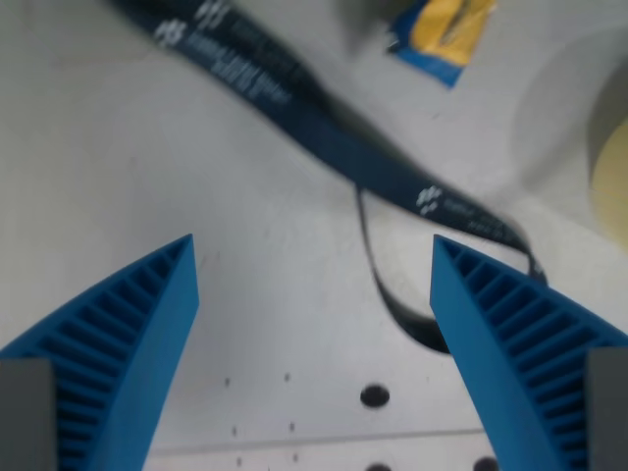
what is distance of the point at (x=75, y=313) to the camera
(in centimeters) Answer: Roughly 11.0cm.
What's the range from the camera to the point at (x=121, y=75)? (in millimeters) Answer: The camera is 285mm from the point at (x=121, y=75).
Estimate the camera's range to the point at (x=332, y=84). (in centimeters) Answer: The depth is 28.9cm.
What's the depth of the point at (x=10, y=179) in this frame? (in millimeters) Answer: 304mm from the camera.
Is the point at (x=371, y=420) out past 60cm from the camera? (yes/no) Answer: No.
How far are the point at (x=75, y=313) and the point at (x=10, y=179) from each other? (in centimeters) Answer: About 22.8cm apart.
